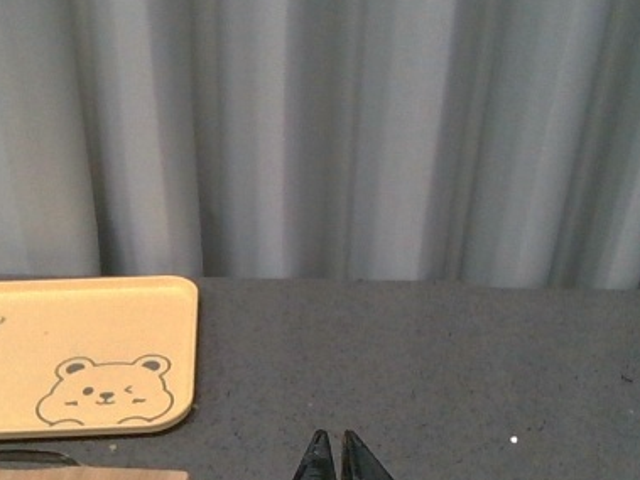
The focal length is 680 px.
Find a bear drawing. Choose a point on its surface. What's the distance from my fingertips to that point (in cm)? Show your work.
Where the fingertips would meet: at (313, 448), depth ≈ 10.0 cm
Bear drawing: at (100, 394), depth ≈ 54.3 cm
Ahead = object depth − fingertip depth = 54.3 − 10.0 = 44.3 cm
Right of the fingertips ≈ -13.8 cm
Down from the fingertips ≈ 5.6 cm
Distance = √(ahead² + right² + down²) = √(44.3² + (-13.8)² + 5.6²) = 46.7 cm
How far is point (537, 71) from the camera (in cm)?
61.2
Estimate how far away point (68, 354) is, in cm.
59.7
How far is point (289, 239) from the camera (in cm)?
69.5
